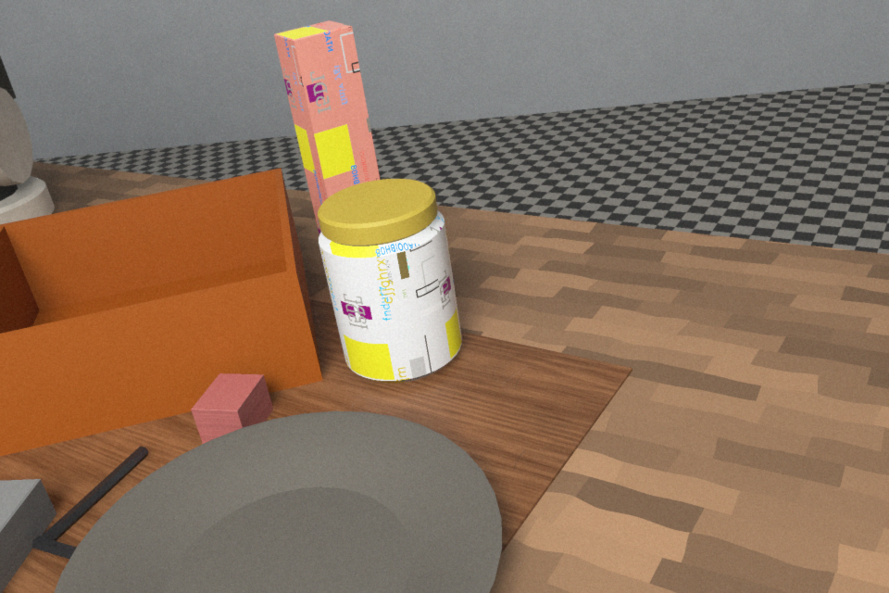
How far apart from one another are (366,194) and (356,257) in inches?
2.14

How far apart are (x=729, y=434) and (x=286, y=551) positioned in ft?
0.811

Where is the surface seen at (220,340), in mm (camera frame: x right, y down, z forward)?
(-143, 28, 540)

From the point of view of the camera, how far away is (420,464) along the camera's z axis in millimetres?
457

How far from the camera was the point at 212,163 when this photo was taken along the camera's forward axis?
3.259m

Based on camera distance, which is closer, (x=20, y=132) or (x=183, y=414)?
(x=183, y=414)

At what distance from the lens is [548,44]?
311.9 cm

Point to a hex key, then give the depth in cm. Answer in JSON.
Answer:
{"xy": [84, 507], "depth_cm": 48.0}

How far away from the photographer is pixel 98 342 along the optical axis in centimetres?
52.3

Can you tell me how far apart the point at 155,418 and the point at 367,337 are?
15.2 cm

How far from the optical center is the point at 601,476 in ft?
1.489

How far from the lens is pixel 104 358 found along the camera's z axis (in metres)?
0.528

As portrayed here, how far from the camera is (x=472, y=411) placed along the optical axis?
20.33 inches

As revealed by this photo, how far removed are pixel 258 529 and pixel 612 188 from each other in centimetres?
219.9

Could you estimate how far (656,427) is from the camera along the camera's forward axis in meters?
0.483

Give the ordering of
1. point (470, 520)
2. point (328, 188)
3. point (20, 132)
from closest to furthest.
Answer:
point (470, 520)
point (328, 188)
point (20, 132)

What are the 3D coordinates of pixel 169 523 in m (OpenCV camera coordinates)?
(-0.146, 0.120, 0.450)

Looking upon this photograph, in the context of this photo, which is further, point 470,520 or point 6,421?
point 6,421
